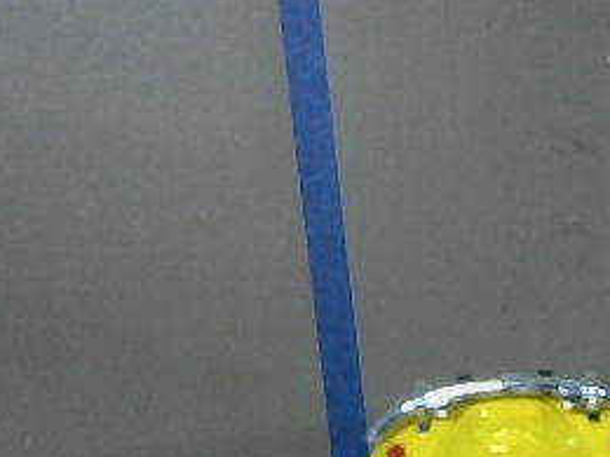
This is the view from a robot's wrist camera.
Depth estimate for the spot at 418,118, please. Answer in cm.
26.9

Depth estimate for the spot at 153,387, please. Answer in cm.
28.3

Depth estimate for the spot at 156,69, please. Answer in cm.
27.6

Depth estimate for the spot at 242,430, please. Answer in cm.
28.2

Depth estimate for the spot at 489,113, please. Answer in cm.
26.7

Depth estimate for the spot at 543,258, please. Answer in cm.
26.8

